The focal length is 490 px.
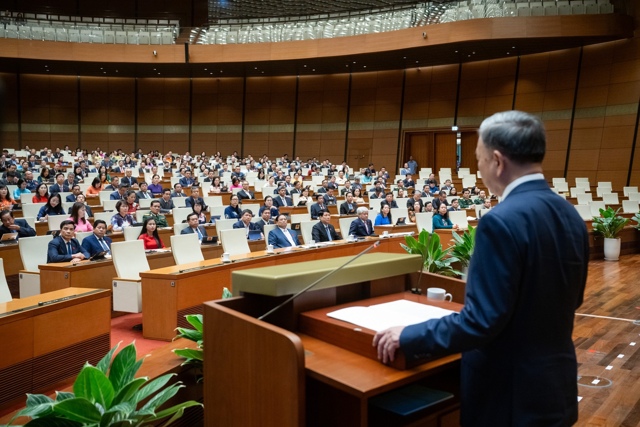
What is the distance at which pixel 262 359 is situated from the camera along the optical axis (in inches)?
43.8

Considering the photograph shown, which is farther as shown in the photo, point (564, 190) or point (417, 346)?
point (564, 190)

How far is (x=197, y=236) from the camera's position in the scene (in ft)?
16.9

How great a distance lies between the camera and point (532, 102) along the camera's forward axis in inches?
542

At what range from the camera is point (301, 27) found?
1458cm

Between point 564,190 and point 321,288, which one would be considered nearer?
point 321,288

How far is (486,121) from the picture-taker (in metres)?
1.14

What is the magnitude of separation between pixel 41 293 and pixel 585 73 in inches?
531

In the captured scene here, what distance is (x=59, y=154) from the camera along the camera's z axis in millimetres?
13203

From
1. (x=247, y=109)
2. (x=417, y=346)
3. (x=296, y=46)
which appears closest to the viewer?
(x=417, y=346)

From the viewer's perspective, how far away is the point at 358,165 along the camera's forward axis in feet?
55.0

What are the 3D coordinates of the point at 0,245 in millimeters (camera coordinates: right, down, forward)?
(-3451, 346, 5254)

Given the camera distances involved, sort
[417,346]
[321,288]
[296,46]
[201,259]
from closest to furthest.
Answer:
[417,346]
[321,288]
[201,259]
[296,46]

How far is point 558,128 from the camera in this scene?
13.4 m

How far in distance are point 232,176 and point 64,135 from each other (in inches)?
425

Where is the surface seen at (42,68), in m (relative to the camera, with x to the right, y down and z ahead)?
(-9.47, -4.96, 16.56)

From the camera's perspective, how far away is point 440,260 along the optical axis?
467cm

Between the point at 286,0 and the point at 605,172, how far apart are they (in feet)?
35.5

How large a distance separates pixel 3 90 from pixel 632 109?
19838 millimetres

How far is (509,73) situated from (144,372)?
1434cm

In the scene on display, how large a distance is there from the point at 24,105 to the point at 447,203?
15.9 metres

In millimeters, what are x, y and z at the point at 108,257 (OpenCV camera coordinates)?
(-2057, 432, 4734)

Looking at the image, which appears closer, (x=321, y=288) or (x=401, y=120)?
(x=321, y=288)
